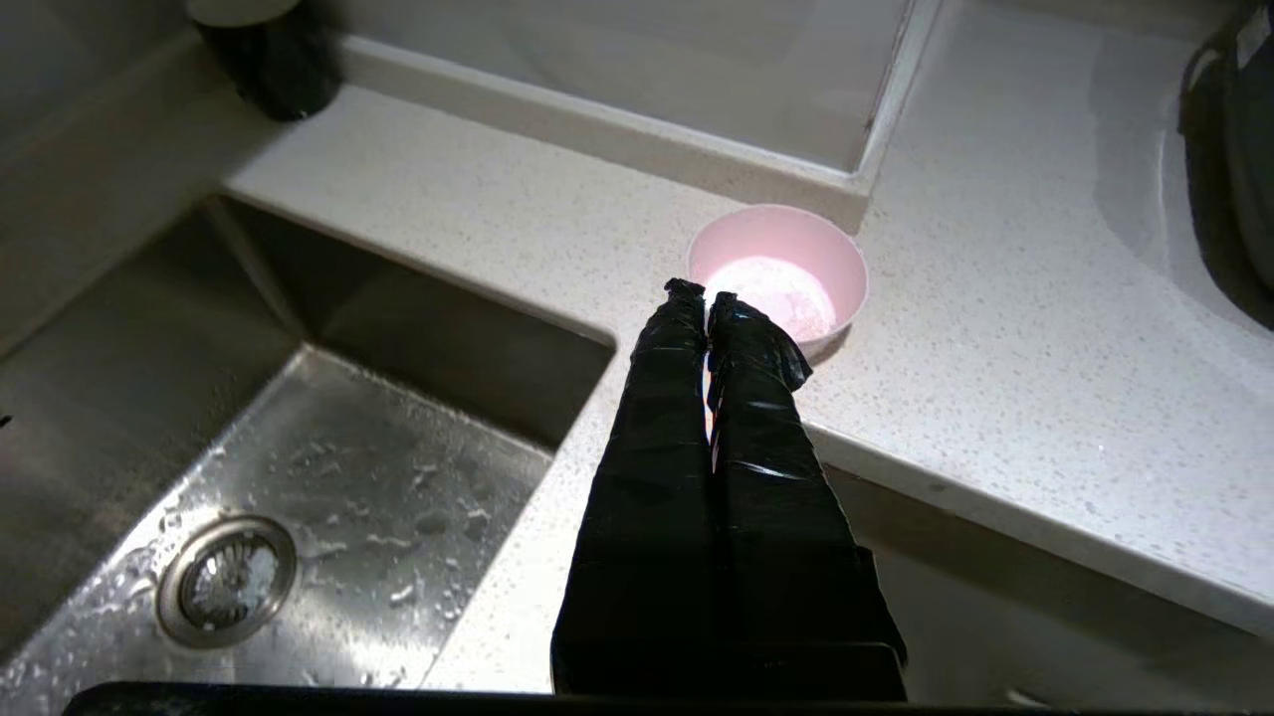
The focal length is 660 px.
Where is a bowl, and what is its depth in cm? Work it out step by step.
Location: (771, 255)
Edges: (707, 225), (857, 313)
Span in the image = √((857 - 707)² + (313 - 225)²) = 174 px
Physical span ≈ 12.2 cm
Depth = focal length × physical span / span in the image = 660 × 12.2 / 174 = 46.3 cm
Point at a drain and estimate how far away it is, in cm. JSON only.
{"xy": [232, 570], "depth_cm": 58.2}
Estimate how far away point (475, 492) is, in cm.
61.0
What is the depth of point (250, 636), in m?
0.549
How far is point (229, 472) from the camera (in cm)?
62.5
